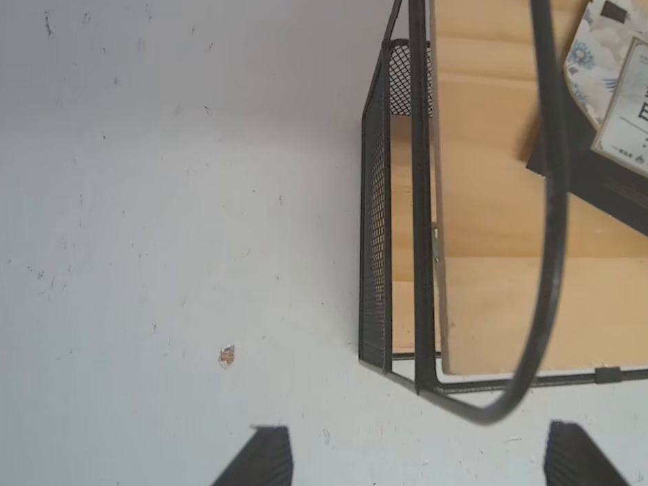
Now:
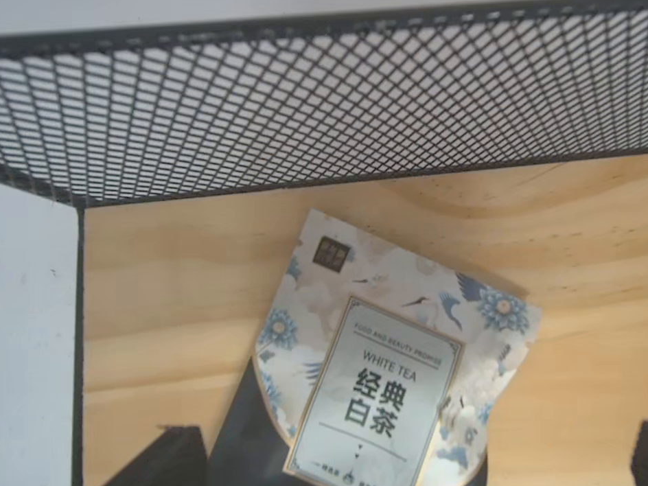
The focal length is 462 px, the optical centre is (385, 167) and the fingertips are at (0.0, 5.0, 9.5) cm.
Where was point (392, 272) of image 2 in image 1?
out of view
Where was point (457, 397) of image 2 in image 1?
out of view
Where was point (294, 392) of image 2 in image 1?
[598, 96]
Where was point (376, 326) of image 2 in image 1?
out of view
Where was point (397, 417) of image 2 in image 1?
out of view
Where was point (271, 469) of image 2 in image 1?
[582, 146]
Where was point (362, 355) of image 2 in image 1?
out of view
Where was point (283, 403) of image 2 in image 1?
[590, 102]
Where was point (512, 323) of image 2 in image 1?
out of view
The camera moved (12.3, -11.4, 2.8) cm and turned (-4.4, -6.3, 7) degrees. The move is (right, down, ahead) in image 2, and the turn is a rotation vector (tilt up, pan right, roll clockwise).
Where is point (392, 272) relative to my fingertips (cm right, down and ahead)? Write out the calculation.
Match in image 1: out of view, so can't triangulate
Estimated depth ≈ 14.8 cm
Right of the camera ≈ 0.2 cm
Down from the camera ≈ 3.2 cm
From the fingertips = (right, down, depth) - fingertips = (0.2, 3.2, 14.8) - (0.0, 5.0, 9.5) = (0.2, -1.8, 5.3) cm
Between the fingers? no
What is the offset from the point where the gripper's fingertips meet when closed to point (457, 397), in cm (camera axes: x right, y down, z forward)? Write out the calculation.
Match in image 1: out of view, so can't triangulate
Estimated depth ≈ 13.9 cm
Right of the camera ≈ 2.1 cm
Down from the camera ≈ 6.5 cm
From the fingertips = (right, down, depth) - fingertips = (2.1, 6.5, 13.9) - (0.0, 5.0, 9.5) = (2.1, 1.5, 4.4) cm
Between the fingers? no
